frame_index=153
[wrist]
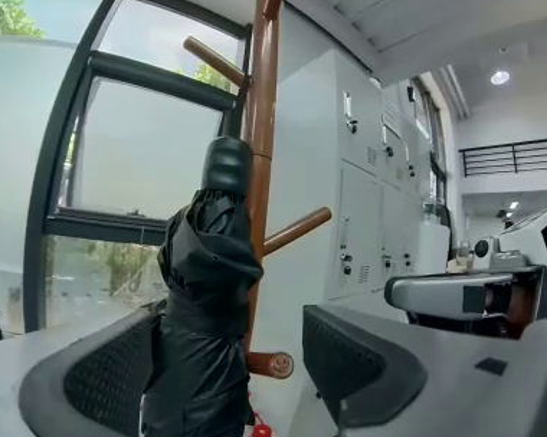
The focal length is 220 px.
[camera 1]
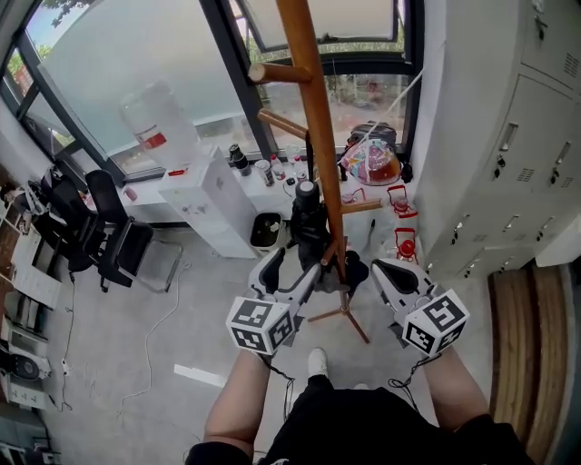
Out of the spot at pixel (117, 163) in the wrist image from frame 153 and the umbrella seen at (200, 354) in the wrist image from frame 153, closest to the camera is the umbrella seen at (200, 354) in the wrist image from frame 153.
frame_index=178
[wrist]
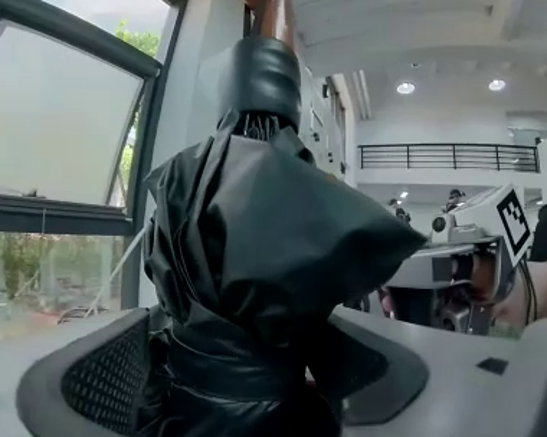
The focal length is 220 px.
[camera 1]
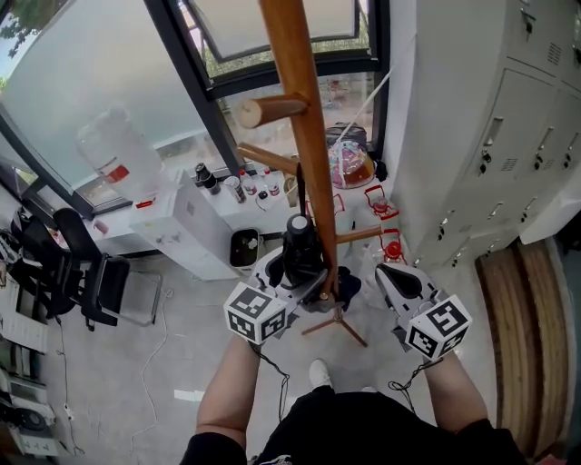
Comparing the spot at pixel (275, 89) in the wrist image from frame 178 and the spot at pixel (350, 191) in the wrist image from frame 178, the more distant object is the spot at pixel (275, 89) in the wrist image from frame 178.
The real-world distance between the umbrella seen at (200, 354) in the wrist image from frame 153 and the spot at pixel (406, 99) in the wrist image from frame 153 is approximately 133 in.
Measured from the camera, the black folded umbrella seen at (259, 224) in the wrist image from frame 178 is 3 in away.
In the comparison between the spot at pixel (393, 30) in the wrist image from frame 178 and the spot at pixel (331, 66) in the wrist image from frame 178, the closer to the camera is the spot at pixel (393, 30) in the wrist image from frame 178.
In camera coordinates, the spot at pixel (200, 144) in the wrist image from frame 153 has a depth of 47 in.
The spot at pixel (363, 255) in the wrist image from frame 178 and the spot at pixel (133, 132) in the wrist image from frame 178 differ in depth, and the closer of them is the spot at pixel (363, 255) in the wrist image from frame 178.
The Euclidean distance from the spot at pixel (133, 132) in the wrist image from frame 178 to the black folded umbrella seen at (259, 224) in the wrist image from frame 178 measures 46 in.
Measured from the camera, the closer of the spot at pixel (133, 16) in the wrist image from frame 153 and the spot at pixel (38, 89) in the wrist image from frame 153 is the spot at pixel (38, 89) in the wrist image from frame 153.
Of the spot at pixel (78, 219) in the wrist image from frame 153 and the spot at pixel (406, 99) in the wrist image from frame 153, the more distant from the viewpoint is the spot at pixel (406, 99) in the wrist image from frame 153.
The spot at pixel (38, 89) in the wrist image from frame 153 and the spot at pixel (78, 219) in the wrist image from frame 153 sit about 27 in from each other.
